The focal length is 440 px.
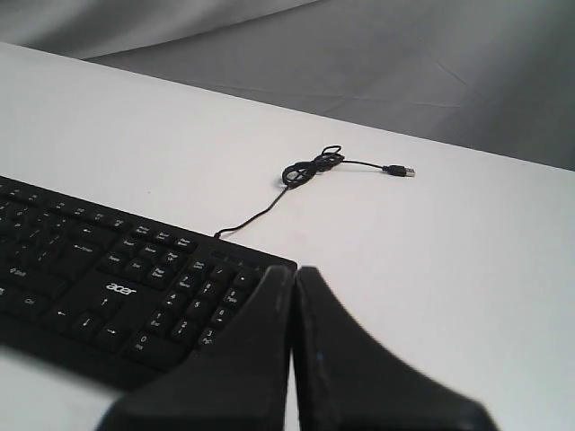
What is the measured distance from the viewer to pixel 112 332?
28.8 cm

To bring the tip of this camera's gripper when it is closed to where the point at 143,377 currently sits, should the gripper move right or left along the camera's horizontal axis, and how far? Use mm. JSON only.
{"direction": "left", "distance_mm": 88}

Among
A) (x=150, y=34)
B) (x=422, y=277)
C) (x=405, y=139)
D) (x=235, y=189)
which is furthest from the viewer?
(x=150, y=34)

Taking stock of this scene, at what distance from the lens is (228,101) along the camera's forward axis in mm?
659

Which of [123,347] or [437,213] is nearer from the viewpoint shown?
[123,347]

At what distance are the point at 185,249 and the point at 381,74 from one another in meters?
0.67

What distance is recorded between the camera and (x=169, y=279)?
1.079ft

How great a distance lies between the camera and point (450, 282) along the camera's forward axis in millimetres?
388

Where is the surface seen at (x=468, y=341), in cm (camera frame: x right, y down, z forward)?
(13.7, 10.9, 33.6)

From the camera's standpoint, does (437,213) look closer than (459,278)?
No

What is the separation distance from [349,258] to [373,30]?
0.60m

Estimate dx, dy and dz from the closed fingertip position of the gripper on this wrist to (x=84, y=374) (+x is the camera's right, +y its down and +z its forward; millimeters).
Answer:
(-127, 76, 156)

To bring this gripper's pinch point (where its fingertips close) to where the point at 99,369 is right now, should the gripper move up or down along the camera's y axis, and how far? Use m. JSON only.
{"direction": "down", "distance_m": 0.072}

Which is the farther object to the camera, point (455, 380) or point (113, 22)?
point (113, 22)

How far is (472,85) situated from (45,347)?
819mm

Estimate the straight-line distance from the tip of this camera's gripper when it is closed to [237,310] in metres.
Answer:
0.20

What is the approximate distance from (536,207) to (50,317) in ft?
1.60

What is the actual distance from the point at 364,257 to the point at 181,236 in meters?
0.16

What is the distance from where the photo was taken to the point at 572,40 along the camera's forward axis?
29.84 inches

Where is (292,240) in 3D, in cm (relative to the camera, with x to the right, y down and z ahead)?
(0.5, 4.0, 41.2)

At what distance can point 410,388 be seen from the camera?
6.0 cm

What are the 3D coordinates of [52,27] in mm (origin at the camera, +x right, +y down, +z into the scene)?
(-536, -390, 1024)

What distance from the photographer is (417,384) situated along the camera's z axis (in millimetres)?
61

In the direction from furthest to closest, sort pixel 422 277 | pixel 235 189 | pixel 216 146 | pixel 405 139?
pixel 405 139 → pixel 216 146 → pixel 235 189 → pixel 422 277

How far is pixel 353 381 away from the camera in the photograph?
6.2 centimetres

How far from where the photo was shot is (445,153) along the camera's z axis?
1.922 feet

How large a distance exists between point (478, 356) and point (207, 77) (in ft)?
2.77
